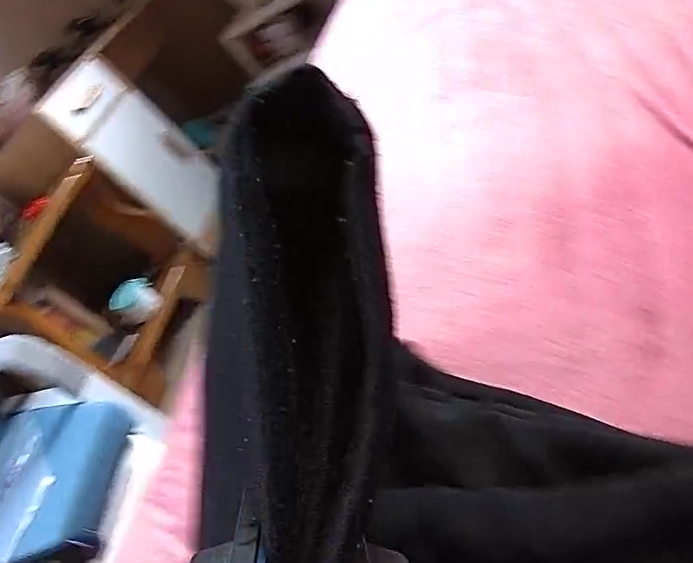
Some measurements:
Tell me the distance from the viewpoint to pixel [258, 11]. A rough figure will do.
approximately 1540 mm
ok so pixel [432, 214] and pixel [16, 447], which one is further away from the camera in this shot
pixel [16, 447]
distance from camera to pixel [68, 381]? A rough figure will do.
approximately 845 mm
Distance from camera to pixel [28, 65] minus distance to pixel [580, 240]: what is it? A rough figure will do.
approximately 1285 mm
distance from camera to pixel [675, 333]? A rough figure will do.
approximately 243 mm
